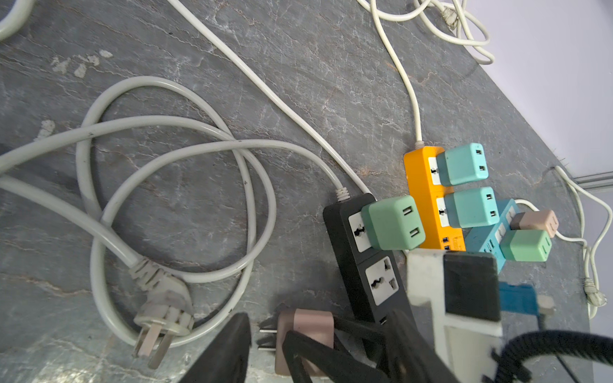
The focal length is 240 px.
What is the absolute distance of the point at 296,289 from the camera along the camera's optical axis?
0.22m

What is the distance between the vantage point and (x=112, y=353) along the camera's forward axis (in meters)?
0.16

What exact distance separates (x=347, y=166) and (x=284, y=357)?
0.592 feet

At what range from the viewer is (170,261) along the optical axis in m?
0.18

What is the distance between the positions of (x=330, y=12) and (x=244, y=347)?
353 mm

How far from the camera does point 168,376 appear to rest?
0.562ft

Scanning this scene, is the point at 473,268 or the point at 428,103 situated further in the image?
the point at 428,103

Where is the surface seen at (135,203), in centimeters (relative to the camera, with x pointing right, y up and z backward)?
(-12.7, -0.8, -18.0)

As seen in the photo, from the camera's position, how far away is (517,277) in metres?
0.41

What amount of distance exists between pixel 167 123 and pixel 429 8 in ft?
1.58

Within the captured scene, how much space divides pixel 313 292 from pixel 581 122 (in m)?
0.74

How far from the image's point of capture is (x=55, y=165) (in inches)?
6.46

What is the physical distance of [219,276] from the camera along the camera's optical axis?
7.40 inches

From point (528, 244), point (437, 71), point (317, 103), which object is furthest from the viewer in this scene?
point (437, 71)

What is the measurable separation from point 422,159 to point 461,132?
17.2cm

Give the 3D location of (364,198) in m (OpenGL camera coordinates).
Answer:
(0.060, -0.007, -0.238)

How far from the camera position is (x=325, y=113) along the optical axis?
0.903ft

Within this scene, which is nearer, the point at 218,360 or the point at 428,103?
the point at 218,360

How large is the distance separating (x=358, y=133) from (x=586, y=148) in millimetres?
715

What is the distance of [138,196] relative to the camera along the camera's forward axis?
0.597ft

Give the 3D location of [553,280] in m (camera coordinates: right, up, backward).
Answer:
(0.508, -0.171, -0.467)

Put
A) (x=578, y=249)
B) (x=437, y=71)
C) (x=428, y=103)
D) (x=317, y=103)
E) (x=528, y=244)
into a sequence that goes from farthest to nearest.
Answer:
1. (x=578, y=249)
2. (x=437, y=71)
3. (x=428, y=103)
4. (x=528, y=244)
5. (x=317, y=103)

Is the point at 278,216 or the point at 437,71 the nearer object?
the point at 278,216
